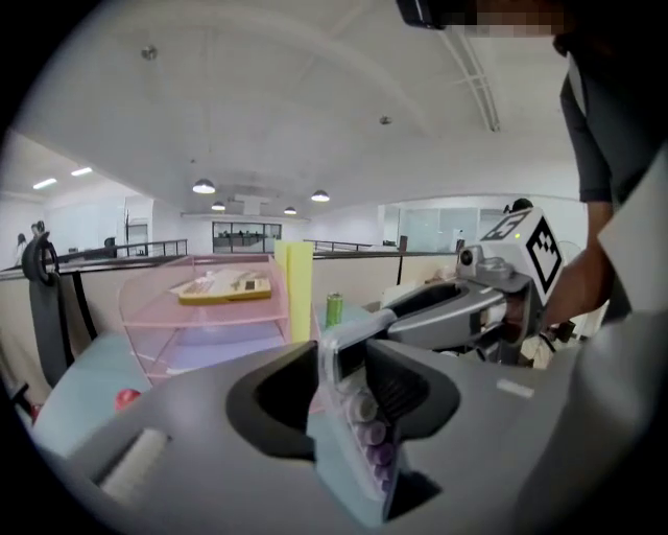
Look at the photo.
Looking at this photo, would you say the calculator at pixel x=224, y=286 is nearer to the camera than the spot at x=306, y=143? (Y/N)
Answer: Y
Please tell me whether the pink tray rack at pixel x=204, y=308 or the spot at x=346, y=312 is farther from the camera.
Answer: the spot at x=346, y=312
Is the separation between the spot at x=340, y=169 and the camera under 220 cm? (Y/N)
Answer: N
